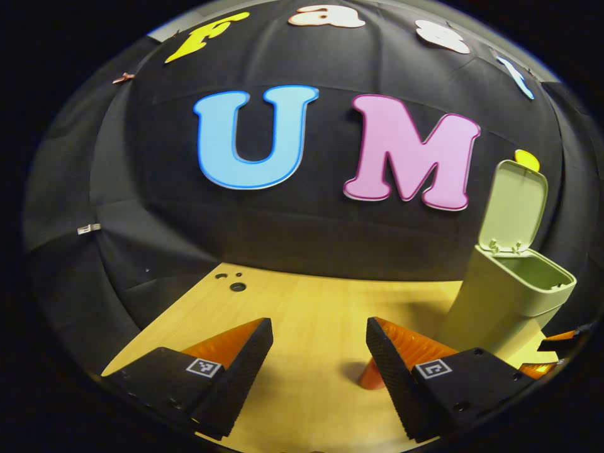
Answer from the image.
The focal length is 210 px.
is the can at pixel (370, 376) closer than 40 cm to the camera yes
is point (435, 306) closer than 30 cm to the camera no
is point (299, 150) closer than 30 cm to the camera no
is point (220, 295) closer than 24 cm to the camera no
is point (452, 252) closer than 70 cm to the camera yes
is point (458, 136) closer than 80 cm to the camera yes
